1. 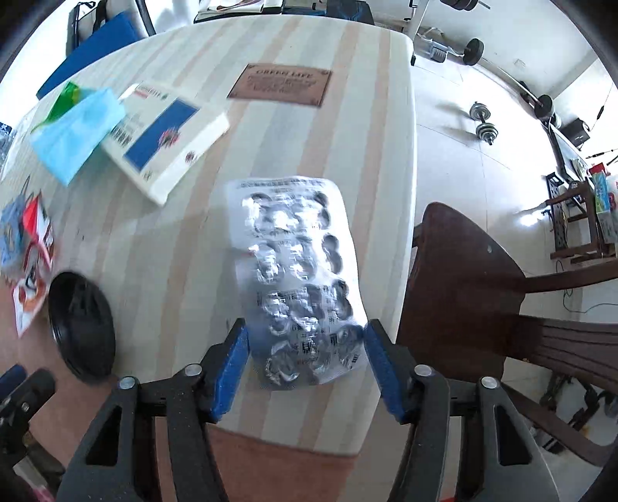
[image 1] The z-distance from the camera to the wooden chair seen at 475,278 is 452 mm.
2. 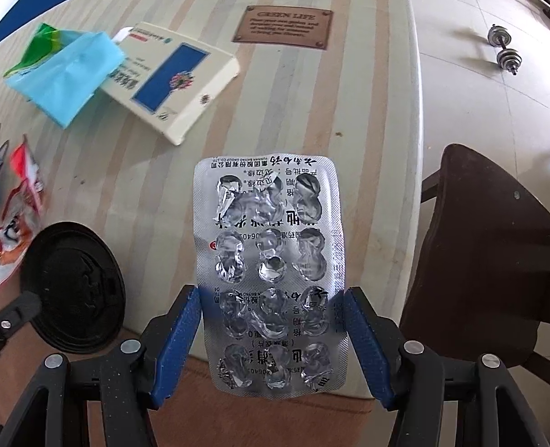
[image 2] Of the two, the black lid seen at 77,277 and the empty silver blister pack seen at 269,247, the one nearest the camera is the empty silver blister pack.
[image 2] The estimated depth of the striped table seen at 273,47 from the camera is 189 mm.
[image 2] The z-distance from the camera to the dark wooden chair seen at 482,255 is 430 mm.
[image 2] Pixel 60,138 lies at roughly 207 mm from the camera.
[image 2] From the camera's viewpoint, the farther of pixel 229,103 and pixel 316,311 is pixel 229,103.
